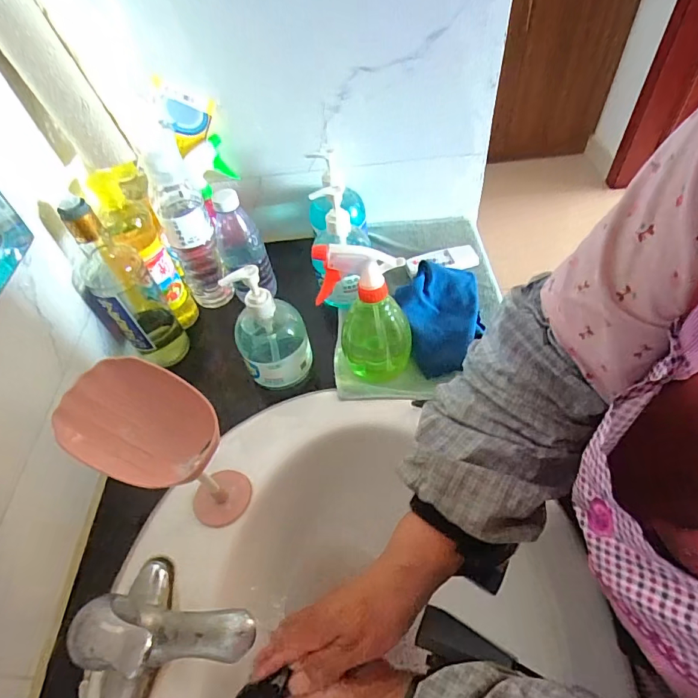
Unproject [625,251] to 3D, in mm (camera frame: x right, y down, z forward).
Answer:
(151, -54, 245)

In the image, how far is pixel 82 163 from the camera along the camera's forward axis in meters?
0.49

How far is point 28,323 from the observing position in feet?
1.41

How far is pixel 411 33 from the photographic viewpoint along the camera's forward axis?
0.51 meters

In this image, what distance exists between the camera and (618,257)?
0.25 metres

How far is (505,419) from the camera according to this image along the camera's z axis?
31.8 centimetres

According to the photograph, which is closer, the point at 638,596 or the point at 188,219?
the point at 638,596

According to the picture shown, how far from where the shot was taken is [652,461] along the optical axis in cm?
26.6

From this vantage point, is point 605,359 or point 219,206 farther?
point 219,206

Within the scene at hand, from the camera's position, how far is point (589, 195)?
2.10 metres

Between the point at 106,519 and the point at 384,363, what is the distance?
348mm

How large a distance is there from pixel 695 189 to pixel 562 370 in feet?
0.44

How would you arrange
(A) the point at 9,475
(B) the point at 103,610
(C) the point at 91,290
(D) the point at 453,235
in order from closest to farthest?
1. (B) the point at 103,610
2. (A) the point at 9,475
3. (C) the point at 91,290
4. (D) the point at 453,235

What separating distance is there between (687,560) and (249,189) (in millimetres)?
656

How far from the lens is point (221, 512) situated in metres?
0.46

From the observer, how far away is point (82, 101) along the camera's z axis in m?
0.42

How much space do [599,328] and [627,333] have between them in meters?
0.02

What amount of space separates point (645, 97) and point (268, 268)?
1.98 meters

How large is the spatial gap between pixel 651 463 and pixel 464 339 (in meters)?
0.30

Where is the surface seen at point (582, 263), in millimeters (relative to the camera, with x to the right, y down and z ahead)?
(147, -54, 282)

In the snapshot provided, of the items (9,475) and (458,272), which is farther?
(458,272)

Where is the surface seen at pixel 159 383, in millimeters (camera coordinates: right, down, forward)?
(-160, 29, 378)

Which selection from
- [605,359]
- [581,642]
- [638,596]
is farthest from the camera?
[581,642]
